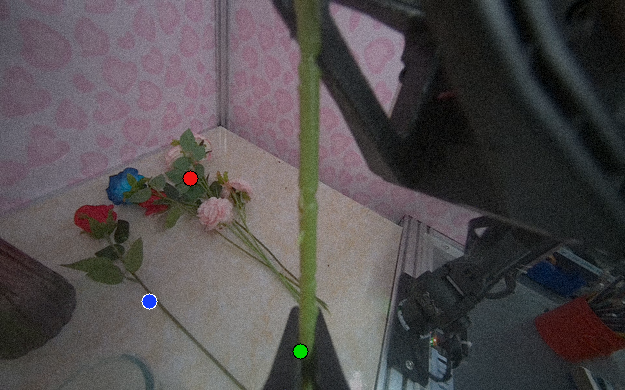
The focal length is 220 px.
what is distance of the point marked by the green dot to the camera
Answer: 6.9 centimeters
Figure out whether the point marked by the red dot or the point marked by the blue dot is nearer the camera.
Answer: the point marked by the blue dot
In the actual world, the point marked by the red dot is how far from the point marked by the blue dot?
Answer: 28.7 centimeters
